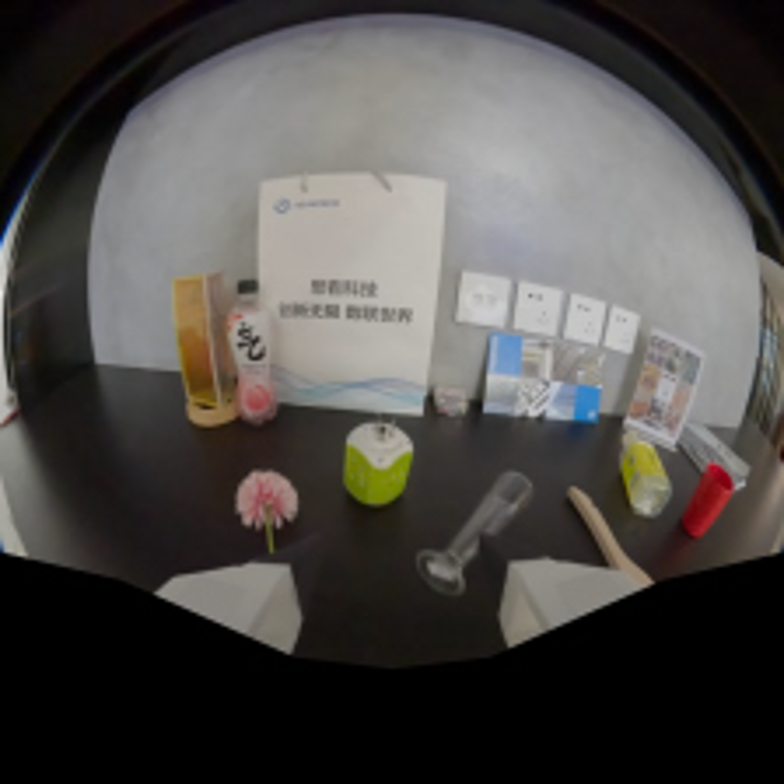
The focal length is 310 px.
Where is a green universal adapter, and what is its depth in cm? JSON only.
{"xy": [376, 463], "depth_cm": 26.6}
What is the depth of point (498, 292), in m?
0.460
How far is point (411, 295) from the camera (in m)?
0.393
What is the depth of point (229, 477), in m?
0.312
